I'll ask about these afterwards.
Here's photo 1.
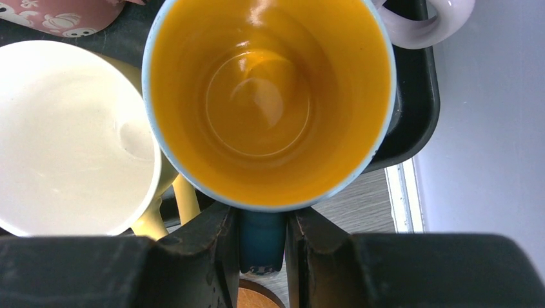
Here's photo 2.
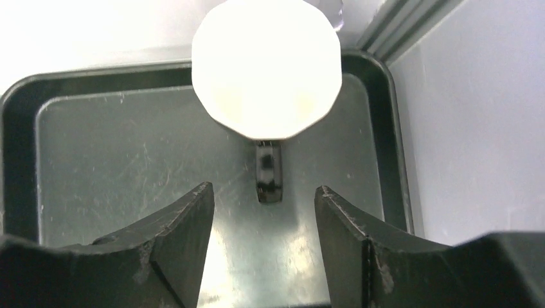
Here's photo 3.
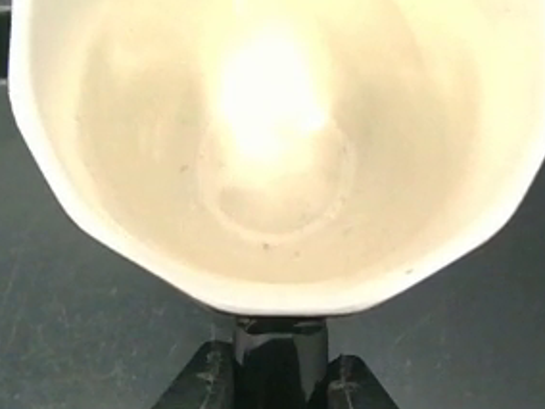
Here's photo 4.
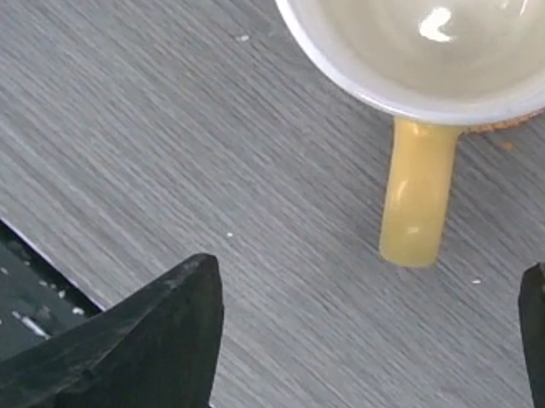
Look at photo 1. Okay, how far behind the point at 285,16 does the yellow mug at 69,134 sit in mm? 43 millimetres
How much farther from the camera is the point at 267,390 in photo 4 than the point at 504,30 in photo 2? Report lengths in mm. 130 millimetres
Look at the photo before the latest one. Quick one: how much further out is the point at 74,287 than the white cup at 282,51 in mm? 88 millimetres
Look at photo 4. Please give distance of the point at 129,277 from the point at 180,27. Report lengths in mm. 97 millimetres
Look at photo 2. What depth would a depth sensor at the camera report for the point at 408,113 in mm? 246 millimetres
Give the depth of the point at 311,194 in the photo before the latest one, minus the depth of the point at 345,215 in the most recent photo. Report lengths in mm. -121 millimetres
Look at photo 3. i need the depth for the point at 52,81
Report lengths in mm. 116 millimetres
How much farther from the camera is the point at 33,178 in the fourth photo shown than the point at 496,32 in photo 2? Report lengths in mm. 136 millimetres
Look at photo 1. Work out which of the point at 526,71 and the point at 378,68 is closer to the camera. The point at 378,68
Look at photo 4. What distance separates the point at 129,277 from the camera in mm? 286 millimetres
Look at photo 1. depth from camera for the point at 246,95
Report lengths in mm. 137 millimetres
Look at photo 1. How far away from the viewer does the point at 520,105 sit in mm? 146 millimetres
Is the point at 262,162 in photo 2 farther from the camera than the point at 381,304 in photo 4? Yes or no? No
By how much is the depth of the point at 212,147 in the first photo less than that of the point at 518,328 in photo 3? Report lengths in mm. 103 millimetres
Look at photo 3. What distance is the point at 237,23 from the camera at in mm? 138 millimetres
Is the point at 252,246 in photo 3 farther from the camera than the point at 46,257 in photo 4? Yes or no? No
